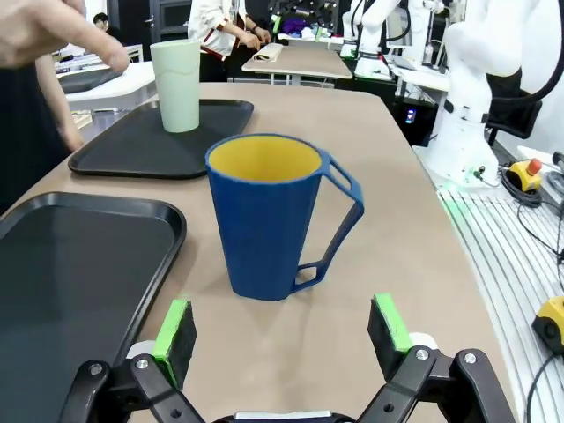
Q1. What depth does the camera see the point at (238, 331) at? Round it.
A1. 0.22 m.

Q2. Is the point at (18, 127) or is the mug at pixel (270, 220) the farther one from the camera?
A2. The point at (18, 127).

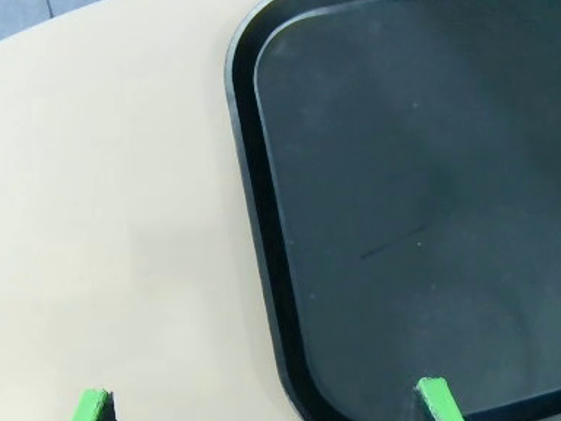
Q3. What depth does the camera see the point at (460, 98) at? Round it.
A3. 0.28 m.

